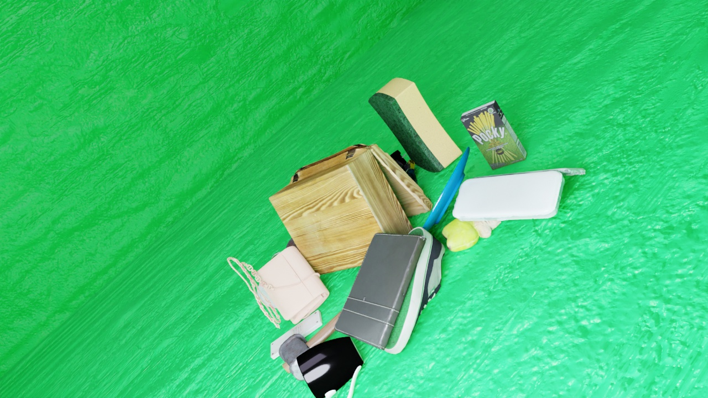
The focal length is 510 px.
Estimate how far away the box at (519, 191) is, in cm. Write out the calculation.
Edge pixels: (459, 187), (584, 174)
Real size ≈ 23.5 cm
Size in the image = √((584 - 459)² + (187 - 174)²) = 126 px
Distance = focal length × real size / size in the image = 510 × 23.5 / 126 = 95.1 cm
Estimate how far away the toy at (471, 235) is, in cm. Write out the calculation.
Edge pixels: (443, 227), (496, 227)
Real size ≈ 10.3 cm
Size in the image = 496 - 443 = 53 px
Distance = focal length × real size / size in the image = 510 × 10.3 / 53 = 99.1 cm
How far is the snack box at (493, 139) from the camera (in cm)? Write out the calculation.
Edge pixels: (476, 107), (510, 164)
Real size ≈ 14.4 cm
Size in the image = √((510 - 476)² + (164 - 107)²) = 66 px
Distance = focal length × real size / size in the image = 510 × 14.4 / 66 = 111.3 cm
